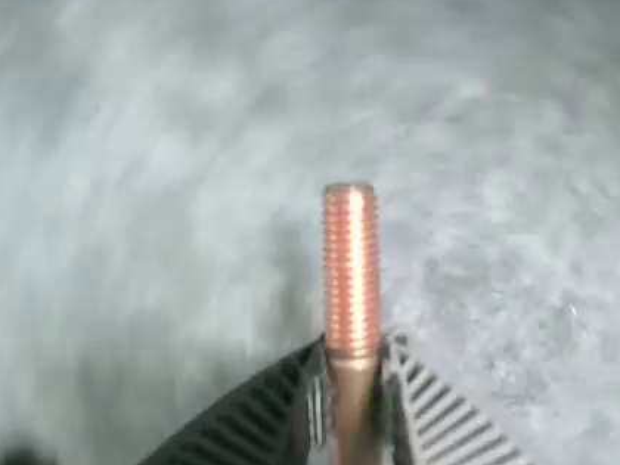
### How far does the point at [394, 306] lie from the point of view of this shot?
About 15.2 centimetres

### Does the point at [353, 272] lie farther from the camera than the point at [529, 284]? Write 1 for yes and 0 for no.
0

### How far off is the point at [586, 34] from whoever took this picture?
About 12.7 centimetres

### From where the camera stands, is the point at [412, 217] or the copper bolt located at [352, 260] closer?
The copper bolt located at [352, 260]

### i need the depth for the point at [611, 304]
About 14.5 centimetres

### What depth would a depth sensor at the camera report for the point at [284, 49]?
About 13.7 centimetres

